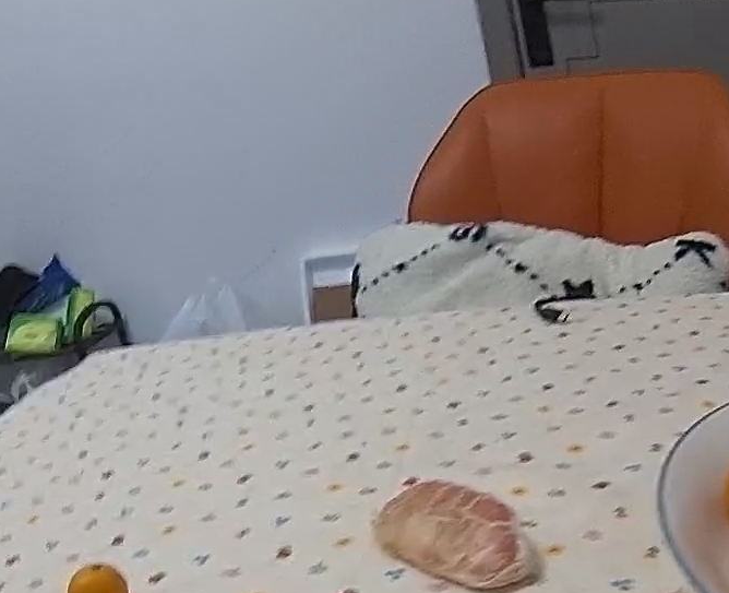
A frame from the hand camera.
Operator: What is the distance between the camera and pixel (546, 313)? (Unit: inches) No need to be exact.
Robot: Estimated at 23 in.
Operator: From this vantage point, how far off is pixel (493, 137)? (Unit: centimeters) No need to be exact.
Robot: Around 108 cm.
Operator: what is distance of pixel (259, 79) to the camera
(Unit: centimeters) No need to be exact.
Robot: It's 184 cm away.
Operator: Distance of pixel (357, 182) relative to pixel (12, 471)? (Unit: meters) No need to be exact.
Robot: The distance is about 1.46 m.
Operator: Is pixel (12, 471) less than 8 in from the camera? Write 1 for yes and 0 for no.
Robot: 0
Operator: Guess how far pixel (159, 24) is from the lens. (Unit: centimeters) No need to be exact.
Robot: The depth is 184 cm.
